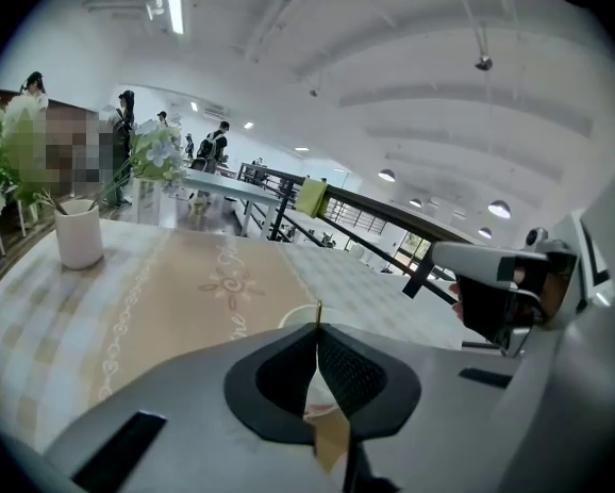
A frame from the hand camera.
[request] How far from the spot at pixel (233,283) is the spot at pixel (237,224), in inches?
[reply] 97.5 in
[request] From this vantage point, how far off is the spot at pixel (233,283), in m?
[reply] 0.272 m
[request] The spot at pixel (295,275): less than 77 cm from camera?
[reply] yes
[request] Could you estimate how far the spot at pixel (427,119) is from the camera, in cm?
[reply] 237.2 cm
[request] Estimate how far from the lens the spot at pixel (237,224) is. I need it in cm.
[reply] 249.4 cm
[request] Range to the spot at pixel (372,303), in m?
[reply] 0.387 m
